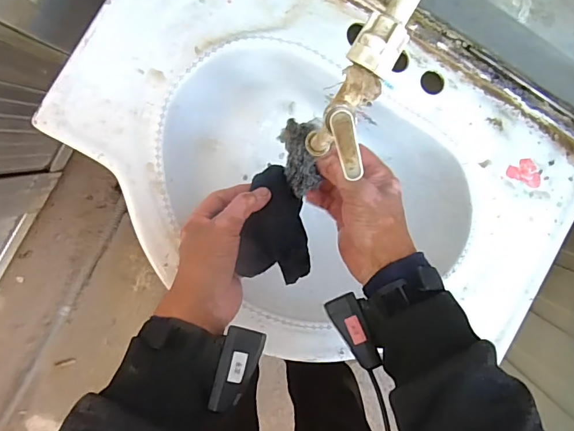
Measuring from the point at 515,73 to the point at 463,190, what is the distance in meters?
0.158

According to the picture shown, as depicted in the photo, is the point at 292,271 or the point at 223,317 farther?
the point at 292,271

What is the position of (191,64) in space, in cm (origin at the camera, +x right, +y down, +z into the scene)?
(-10.8, -17.2, 49.6)

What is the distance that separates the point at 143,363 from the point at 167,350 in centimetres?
2.0

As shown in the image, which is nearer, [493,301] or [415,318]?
[415,318]

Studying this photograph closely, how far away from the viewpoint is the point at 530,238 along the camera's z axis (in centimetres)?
54.9

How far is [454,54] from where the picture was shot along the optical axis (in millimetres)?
518

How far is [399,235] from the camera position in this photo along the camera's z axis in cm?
40.3

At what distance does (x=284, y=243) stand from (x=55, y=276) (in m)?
0.955

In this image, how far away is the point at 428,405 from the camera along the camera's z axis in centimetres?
35.4

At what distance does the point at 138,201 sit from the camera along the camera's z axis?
1.625 feet

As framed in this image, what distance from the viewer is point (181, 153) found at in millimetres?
528

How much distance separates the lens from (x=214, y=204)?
19.28 inches

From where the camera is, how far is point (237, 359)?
15.24 inches

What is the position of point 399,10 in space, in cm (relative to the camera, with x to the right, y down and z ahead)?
(9.2, -16.8, 34.4)

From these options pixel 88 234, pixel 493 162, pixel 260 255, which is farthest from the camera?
pixel 88 234

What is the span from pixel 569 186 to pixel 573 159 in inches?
1.43

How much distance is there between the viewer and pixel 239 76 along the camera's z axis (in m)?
0.566

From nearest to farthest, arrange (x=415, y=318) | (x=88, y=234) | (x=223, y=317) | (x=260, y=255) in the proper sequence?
1. (x=415, y=318)
2. (x=223, y=317)
3. (x=260, y=255)
4. (x=88, y=234)

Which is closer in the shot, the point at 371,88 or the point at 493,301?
the point at 371,88

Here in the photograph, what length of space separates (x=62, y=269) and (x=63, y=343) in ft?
0.710

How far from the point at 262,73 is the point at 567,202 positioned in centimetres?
43.2

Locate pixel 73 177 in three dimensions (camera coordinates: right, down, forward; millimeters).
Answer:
(-558, -105, 1194)
